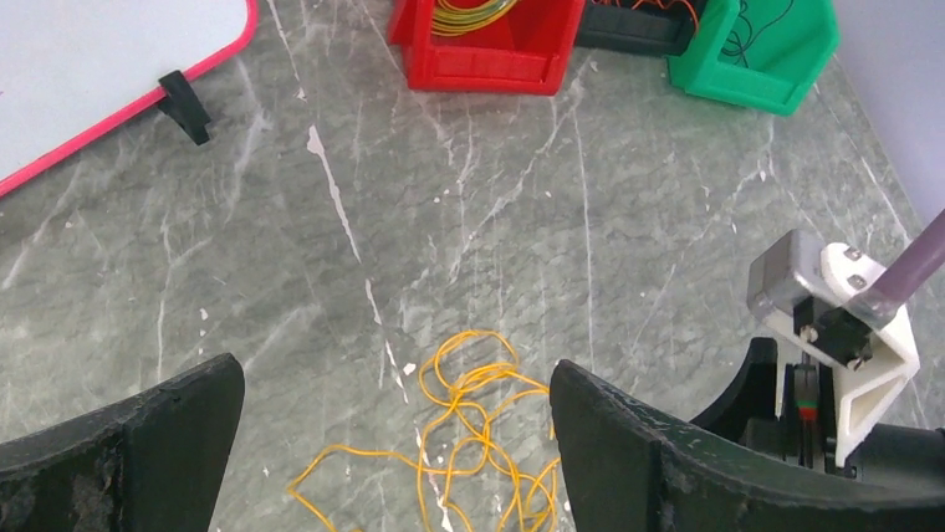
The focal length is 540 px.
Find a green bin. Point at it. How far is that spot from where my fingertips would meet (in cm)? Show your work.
Where the fingertips would meet: at (394, 364), depth ≈ 14.9 cm
Green bin: at (756, 56), depth ≈ 51.4 cm
Forward = object depth - fingertip depth = 51.4 - 14.9 = 36.5 cm
Right of the fingertips ≈ 33.6 cm
Down from the fingertips ≈ -25.5 cm
Distance = √(forward² + right² + down²) = √(36.5² + 33.6² + (-25.5)²) = 55.8 cm
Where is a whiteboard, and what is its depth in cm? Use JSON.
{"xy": [24, 73], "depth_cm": 25.8}
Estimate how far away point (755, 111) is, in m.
0.518
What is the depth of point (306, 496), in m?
0.308
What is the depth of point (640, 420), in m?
0.097
